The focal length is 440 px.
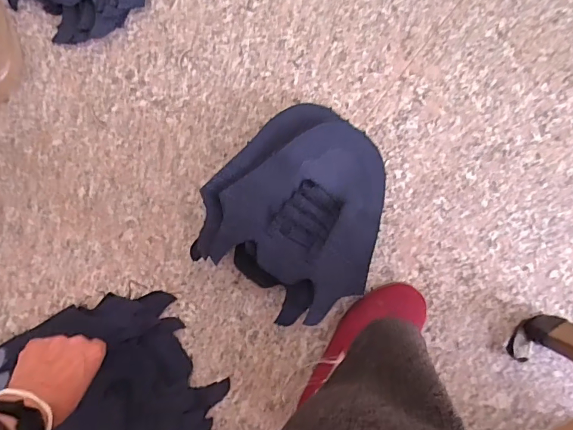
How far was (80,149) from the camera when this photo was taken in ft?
2.01

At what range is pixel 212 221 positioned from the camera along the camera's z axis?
533 millimetres

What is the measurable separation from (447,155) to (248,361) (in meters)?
0.40

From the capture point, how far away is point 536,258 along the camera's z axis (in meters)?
0.62

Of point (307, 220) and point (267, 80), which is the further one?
point (267, 80)

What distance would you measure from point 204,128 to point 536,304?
0.52 metres

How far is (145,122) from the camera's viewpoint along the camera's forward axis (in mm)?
620

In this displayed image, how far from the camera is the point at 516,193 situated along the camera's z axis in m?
0.63

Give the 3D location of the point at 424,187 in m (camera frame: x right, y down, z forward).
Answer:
(0.194, -0.039, 0.622)

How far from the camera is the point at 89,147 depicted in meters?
0.61

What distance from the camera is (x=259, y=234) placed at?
21.36 inches

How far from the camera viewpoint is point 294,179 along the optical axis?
56.0 cm

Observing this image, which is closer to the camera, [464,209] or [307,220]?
[307,220]

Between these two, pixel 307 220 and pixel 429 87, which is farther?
pixel 429 87

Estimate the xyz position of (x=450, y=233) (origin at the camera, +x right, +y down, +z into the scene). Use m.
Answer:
(0.229, 0.025, 0.621)

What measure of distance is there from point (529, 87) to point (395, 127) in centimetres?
19.9

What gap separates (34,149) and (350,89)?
445 millimetres

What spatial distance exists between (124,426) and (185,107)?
43.0cm

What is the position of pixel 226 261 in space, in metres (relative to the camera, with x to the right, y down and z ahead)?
(-0.083, 0.063, 0.611)

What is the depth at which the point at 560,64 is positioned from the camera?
0.64m

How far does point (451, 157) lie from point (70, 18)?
56.2cm
